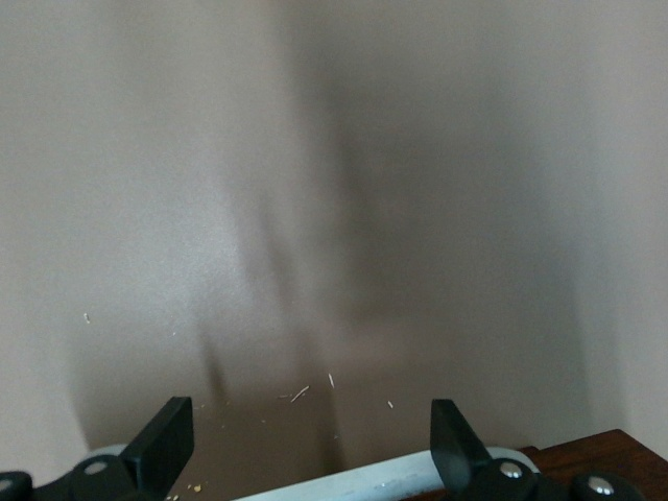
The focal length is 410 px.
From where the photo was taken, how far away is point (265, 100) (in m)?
0.256

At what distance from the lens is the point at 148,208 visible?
10.16 inches

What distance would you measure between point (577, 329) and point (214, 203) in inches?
10.88

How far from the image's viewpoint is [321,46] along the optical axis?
25.5 cm

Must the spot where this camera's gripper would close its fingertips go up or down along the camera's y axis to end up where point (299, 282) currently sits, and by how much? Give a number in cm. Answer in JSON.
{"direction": "up", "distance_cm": 4.4}

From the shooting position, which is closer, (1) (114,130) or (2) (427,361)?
(1) (114,130)

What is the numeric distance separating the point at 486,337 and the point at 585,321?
0.077m

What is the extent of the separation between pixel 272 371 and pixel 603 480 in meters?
0.217

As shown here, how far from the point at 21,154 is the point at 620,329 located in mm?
428

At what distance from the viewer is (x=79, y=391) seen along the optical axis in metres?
0.270

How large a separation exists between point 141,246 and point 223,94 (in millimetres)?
111

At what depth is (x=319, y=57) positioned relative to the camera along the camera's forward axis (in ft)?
0.839

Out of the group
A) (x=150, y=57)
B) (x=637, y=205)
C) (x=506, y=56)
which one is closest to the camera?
(x=150, y=57)

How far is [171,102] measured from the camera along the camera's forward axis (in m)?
0.251

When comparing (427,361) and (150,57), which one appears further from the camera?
(427,361)

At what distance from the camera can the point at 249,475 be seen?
29.0cm

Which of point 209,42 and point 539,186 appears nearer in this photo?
point 209,42

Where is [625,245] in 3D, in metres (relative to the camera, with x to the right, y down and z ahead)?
(0.211, -0.007, 0.294)

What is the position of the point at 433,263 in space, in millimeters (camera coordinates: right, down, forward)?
(67, 6, 282)

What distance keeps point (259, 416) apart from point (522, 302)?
20.6cm

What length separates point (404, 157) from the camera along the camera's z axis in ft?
0.885

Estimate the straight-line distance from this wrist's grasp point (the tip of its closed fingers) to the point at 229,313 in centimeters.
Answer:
12.7

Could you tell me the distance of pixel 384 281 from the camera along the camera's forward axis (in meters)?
0.280

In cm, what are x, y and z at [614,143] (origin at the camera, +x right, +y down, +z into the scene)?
(19.5, -7.9, 28.2)

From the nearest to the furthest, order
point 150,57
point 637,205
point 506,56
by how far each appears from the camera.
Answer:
point 150,57
point 506,56
point 637,205

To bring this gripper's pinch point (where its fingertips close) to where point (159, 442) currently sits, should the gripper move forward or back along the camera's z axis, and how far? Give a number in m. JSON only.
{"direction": "back", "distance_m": 0.041}

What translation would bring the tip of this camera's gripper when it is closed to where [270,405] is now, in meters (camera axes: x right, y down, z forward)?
(-0.037, 0.044, 0.120)
